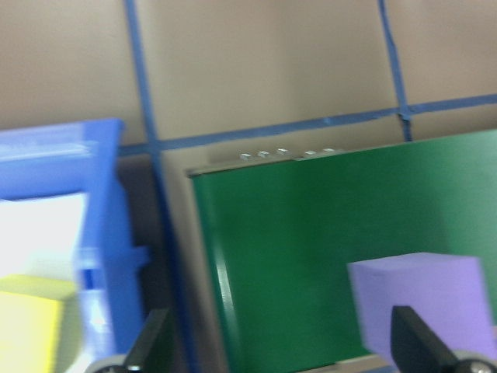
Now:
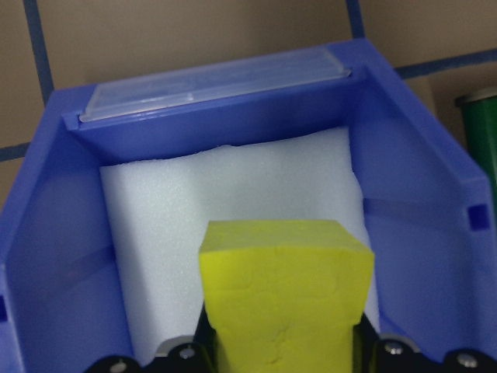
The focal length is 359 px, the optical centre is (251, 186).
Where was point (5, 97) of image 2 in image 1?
out of view
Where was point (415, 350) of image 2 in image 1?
on the gripper
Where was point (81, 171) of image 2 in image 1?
out of view
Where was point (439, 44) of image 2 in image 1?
[215, 120]
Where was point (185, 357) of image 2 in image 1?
on the gripper
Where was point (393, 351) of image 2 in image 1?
on the gripper
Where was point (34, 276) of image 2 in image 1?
out of view
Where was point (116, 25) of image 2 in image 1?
out of view
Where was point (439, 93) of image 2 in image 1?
[214, 161]
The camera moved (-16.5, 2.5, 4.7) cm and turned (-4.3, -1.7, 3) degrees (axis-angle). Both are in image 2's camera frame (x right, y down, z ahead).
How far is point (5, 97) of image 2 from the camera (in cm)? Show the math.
In image 1: out of view, so can't triangulate
Depth by eye ≈ 25.8 cm
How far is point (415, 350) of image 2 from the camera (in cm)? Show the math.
In image 1: it moves with the camera, so can't triangulate
Depth by eye ≈ 11.0 cm
